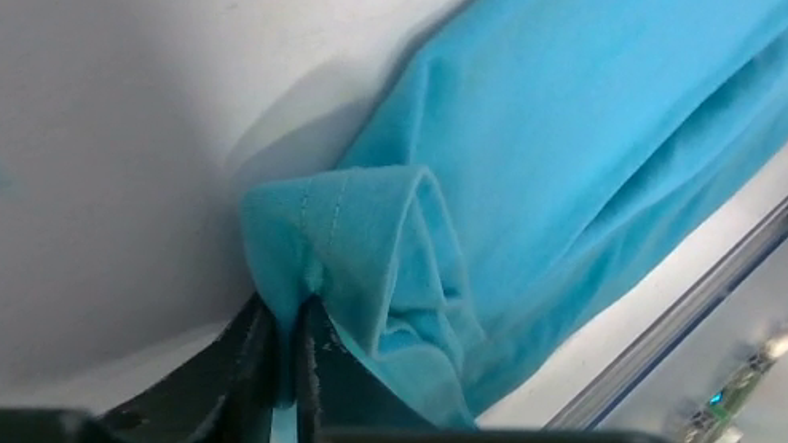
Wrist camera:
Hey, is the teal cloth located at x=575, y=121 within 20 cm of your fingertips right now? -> Yes
